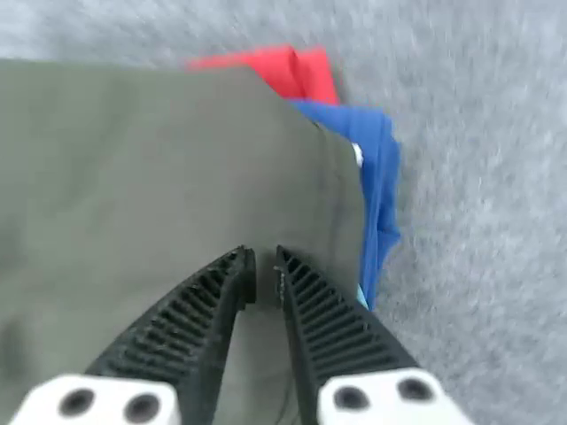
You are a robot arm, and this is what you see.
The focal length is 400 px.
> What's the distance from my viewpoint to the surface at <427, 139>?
23.9 centimetres.
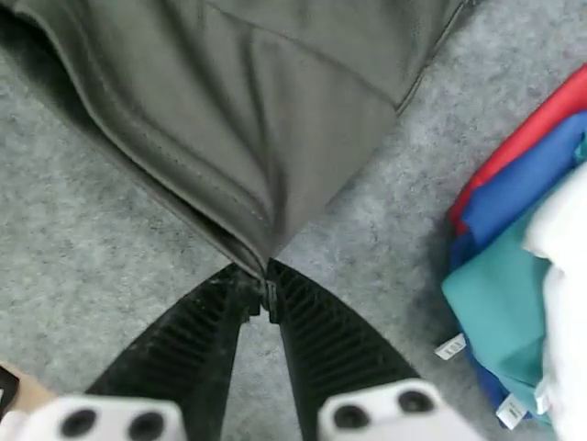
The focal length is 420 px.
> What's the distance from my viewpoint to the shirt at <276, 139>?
17.7 centimetres.
